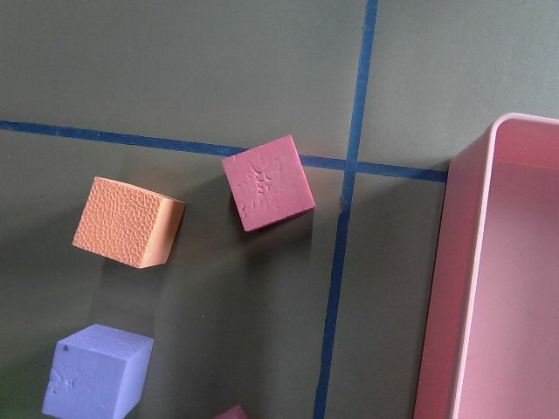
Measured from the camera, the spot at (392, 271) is 36.9 cm away.
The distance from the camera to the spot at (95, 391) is 32.2 cm.
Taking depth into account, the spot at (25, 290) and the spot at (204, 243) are 18.2 cm apart.
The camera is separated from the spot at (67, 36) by 39.9 cm.
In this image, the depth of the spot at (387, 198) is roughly 37.2 cm.
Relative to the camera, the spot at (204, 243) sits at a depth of 38.1 cm.
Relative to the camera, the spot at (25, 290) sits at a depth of 39.1 cm.
